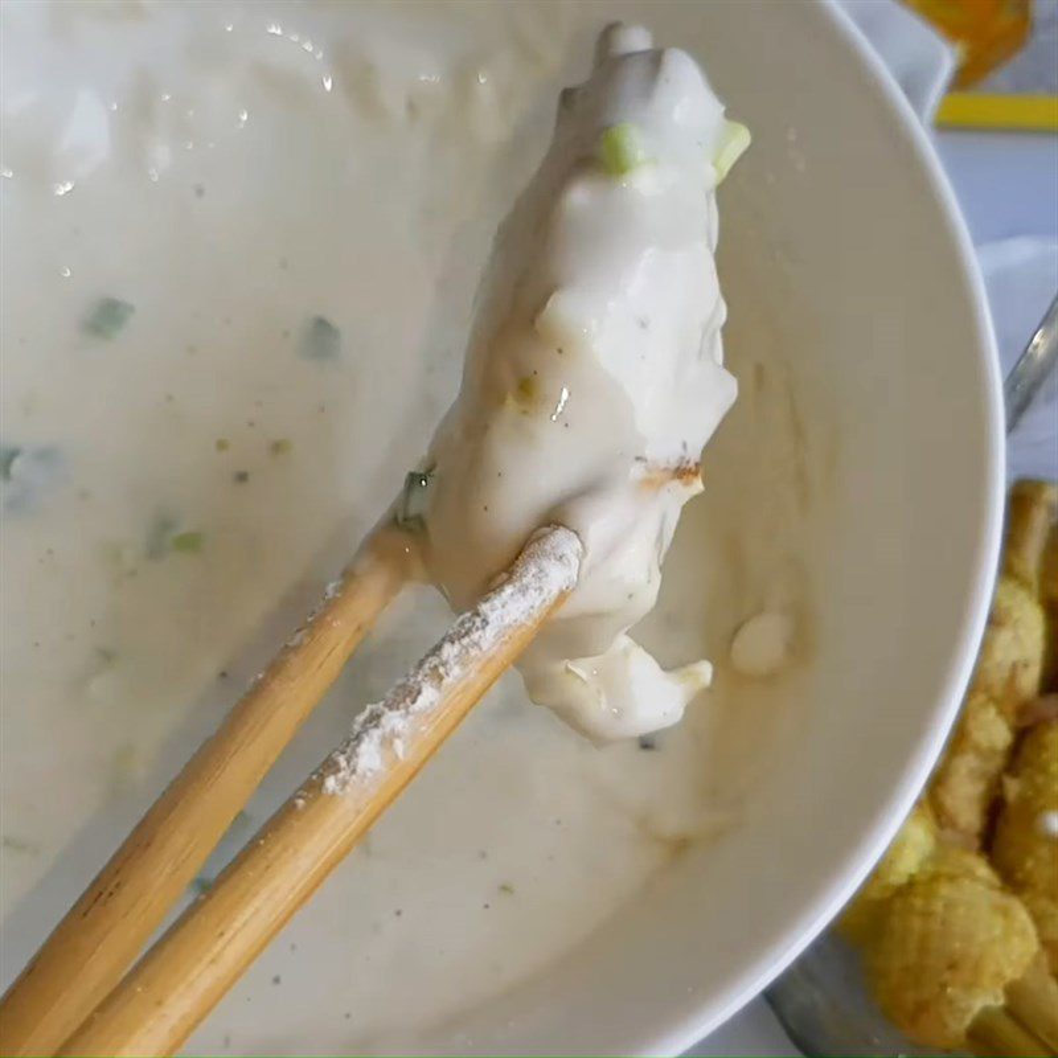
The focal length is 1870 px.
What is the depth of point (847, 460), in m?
0.247
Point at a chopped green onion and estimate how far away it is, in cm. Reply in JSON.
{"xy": [730, 148], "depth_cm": 21.9}
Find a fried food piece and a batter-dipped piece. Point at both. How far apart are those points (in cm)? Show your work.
Fried food piece: at (999, 671), depth ≈ 27.4 cm
Batter-dipped piece: at (597, 380), depth ≈ 20.5 cm
Offset in the image plane ≈ 7.2 cm
Depth offset = 27.4 − 20.5 = 6.9 cm
Total distance = √(offset in the image plane² + depth offset²) = √(7.2² + 6.9²) = 10.0 cm
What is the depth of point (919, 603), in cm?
22.9
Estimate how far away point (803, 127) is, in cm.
24.7
